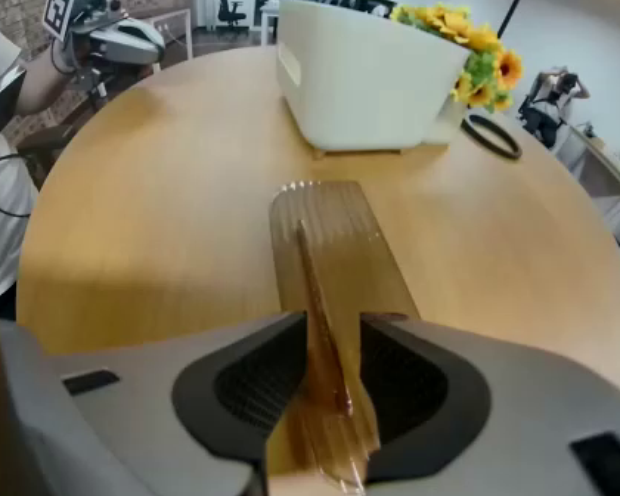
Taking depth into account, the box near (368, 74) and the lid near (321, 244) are 139 millimeters apart.
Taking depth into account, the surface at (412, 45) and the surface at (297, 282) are 197 millimeters apart.
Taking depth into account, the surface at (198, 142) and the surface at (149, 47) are 160 millimeters apart.
